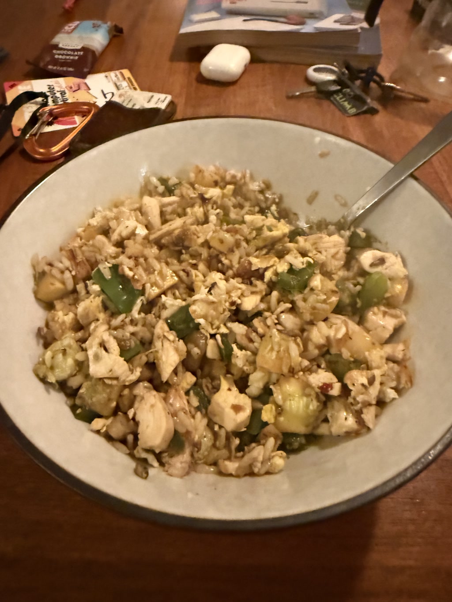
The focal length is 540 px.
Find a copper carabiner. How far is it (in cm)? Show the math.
Location: (47, 118)
Edges: (29, 154), (92, 102)
Size in pixels = √((92 − 29)² + (154 − 102)²) = 82 px
Physical size ≈ 8.1 cm
Distance from the camera = focal length × physical size ÷ size in pixels = 540 × 8.1 ÷ 82 = 53.3 cm
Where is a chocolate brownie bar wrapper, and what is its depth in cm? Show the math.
Location: (76, 47)
Edges: (42, 68), (115, 24)
Size in pixels = √((115 − 42)² + (68 − 24)²) = 85 px
Physical size ≈ 9.8 cm
Distance from the camera = focal length × physical size ÷ size in pixels = 540 × 9.8 ÷ 85 = 62.3 cm
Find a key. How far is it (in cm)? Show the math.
Location: (316, 89)
Edges: (286, 95), (339, 85)
Size in pixels = √((339 − 286)² + (95 − 85)²) = 54 px
Physical size ≈ 5.7 cm
Distance from the camera = focal length × physical size ÷ size in pixels = 540 × 5.7 ÷ 54 = 57.0 cm
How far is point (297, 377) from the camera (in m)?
0.384
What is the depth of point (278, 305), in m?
0.413
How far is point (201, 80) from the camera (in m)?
0.602
